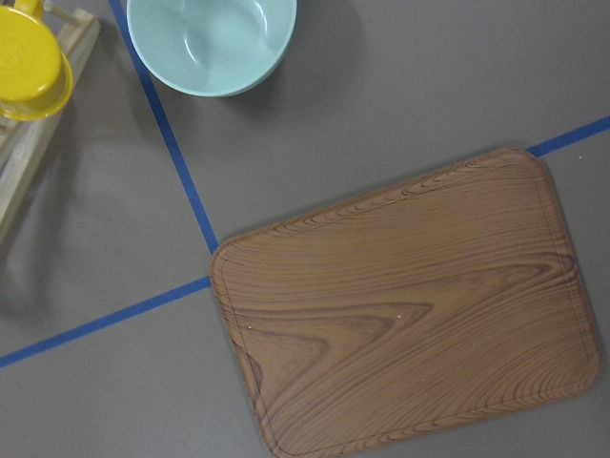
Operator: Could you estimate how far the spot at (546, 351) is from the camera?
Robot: 364 millimeters
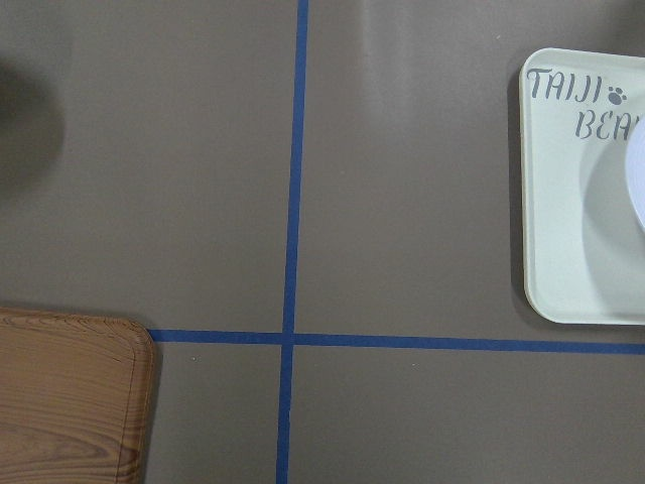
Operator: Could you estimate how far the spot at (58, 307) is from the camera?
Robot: 392 millimeters
